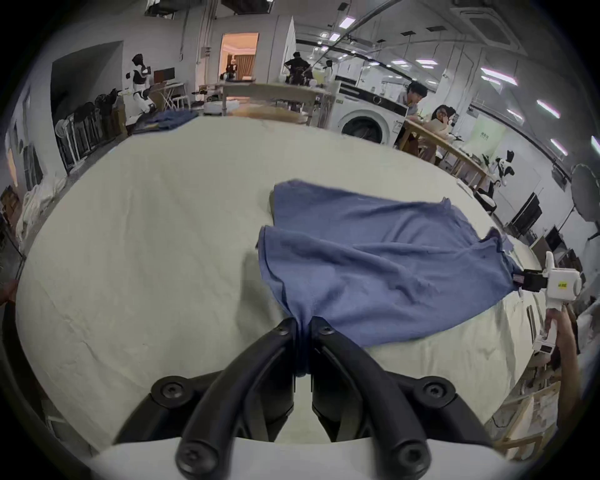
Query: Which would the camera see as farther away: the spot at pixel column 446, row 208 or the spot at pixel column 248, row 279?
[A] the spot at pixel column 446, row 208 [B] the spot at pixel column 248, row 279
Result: A
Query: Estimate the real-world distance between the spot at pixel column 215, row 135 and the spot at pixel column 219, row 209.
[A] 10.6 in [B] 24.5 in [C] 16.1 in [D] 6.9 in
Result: C
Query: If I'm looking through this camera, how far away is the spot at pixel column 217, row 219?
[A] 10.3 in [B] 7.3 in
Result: A
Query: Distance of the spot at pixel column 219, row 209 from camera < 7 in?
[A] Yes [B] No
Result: B
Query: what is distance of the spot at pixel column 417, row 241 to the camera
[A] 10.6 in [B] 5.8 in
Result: A
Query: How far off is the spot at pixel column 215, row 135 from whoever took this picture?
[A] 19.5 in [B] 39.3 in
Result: A
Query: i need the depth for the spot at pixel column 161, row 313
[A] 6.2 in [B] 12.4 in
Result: A
